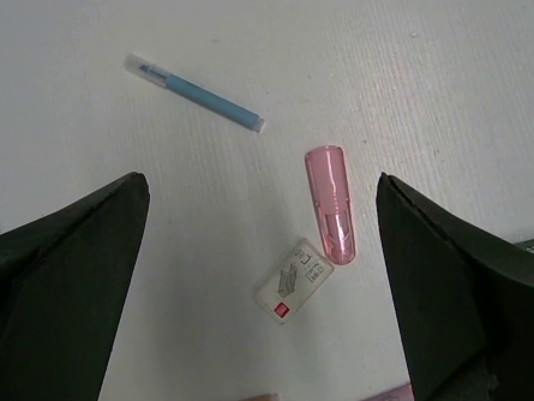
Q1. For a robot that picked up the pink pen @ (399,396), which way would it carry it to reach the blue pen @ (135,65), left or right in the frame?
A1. left

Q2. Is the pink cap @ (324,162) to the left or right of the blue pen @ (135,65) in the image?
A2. right

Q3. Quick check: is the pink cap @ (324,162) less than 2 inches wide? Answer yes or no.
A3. Yes

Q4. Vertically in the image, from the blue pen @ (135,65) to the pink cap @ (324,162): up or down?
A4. down

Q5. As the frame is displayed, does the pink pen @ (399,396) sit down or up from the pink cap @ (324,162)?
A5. down

